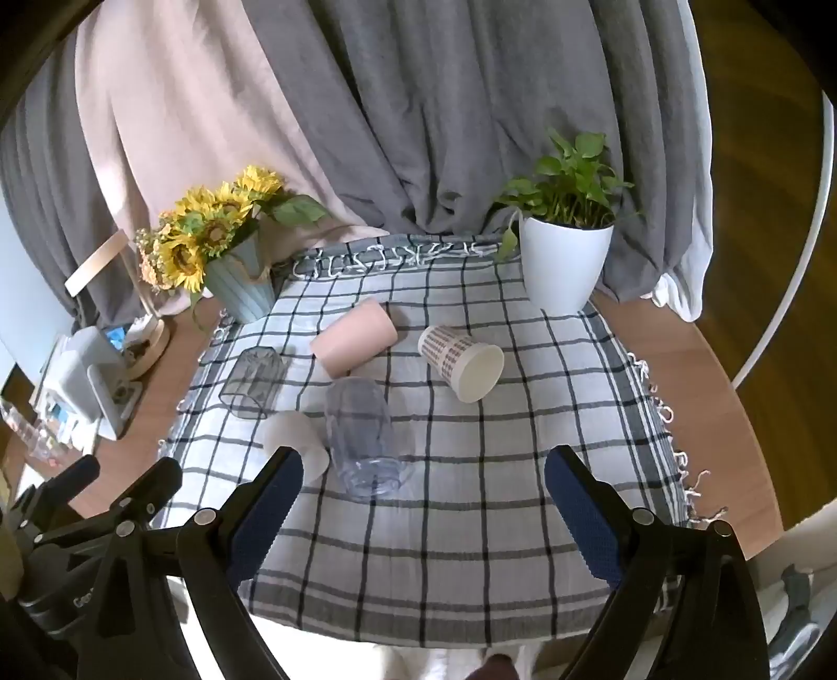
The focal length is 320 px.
Q1. In a left-to-right mirrored copy of this picture, which half holds the green plant: right or left?
A1. left

Q2. Working left-to-right across the frame, which of the pink cup seen at [364, 331] and the green plant gets handled last, the green plant or the pink cup seen at [364, 331]?
A2. the green plant

Q3. In a y-up frame laid over the photo, is the y component of the offset vector from the green plant toward the white cup seen at [469, 364] negative or positive?
A3. negative

Q4. Trimming the picture strip by strip from its bottom, does the pink cup seen at [364, 331] survive longer than the green plant?
A4. no

